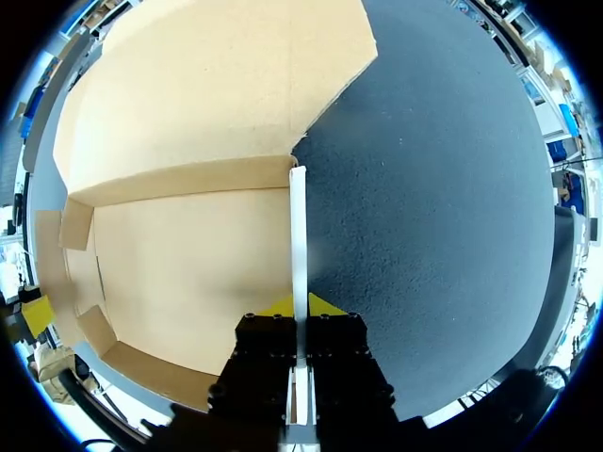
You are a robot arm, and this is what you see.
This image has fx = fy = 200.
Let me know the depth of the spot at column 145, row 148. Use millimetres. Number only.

107

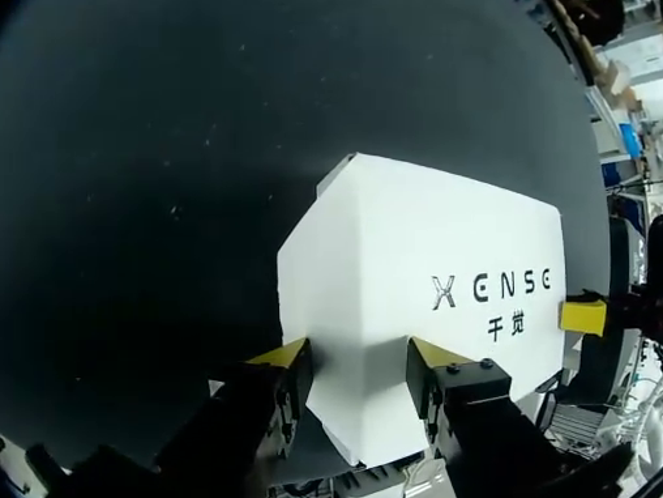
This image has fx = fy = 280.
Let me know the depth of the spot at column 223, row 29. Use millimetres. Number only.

123

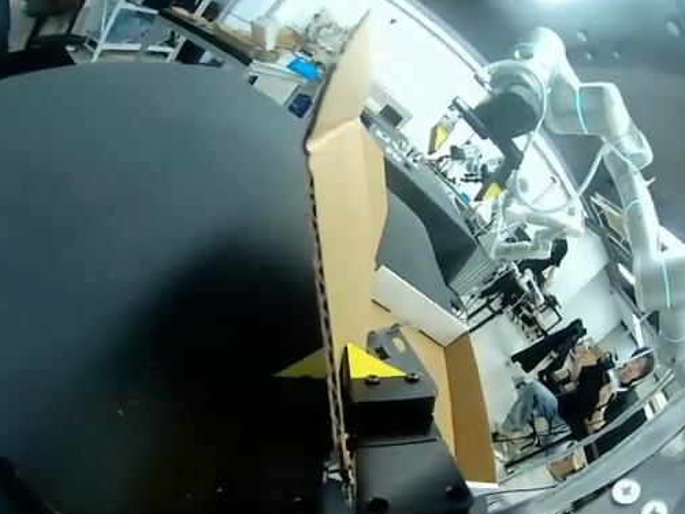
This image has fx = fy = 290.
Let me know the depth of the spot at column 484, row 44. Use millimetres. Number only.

3125

